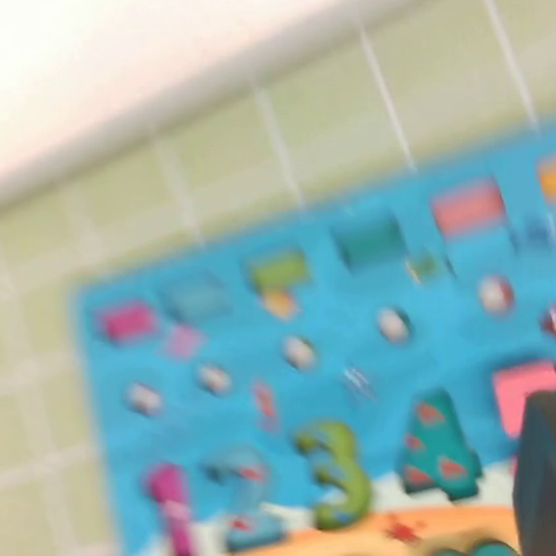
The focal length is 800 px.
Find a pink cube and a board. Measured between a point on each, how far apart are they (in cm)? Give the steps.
Pink cube: pixel (516, 383), depth ≈ 29.5 cm
Board: pixel (355, 350), depth ≈ 32.0 cm
Difference in the image plane ≈ 5.7 cm
Depth difference = 32.0 − 29.5 = 2.5 cm
Straight-line distance = √(difference in the image plane² + depth difference²) = √(5.7² + 2.5²) = 6.2 cm
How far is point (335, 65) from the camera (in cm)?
33.9
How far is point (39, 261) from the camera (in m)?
0.373
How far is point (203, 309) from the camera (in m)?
0.343
